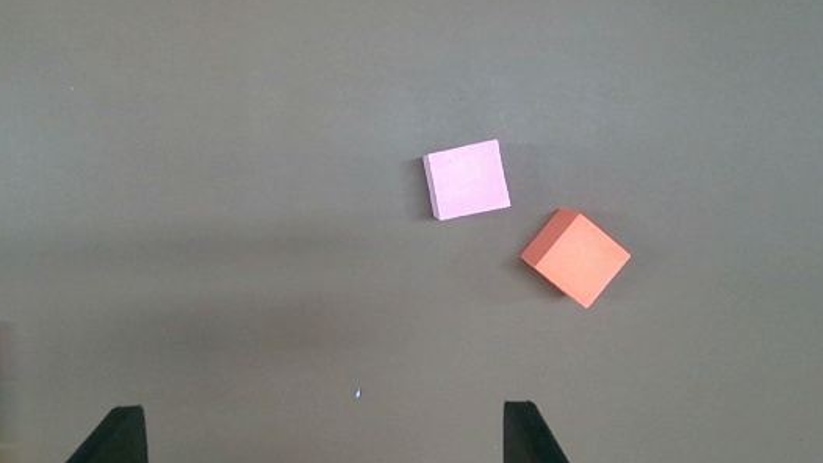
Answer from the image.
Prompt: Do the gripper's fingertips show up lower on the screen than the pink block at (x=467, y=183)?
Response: yes

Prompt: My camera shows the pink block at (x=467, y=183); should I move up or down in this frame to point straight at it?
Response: up

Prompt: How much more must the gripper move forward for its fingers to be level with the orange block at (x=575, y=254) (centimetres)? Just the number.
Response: 36.1

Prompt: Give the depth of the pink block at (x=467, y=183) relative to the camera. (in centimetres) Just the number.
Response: 53.1

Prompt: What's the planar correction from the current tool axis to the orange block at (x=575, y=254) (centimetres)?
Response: right: 19.8; down: 3.6

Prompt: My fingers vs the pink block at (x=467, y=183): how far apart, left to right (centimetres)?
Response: right: 10.3

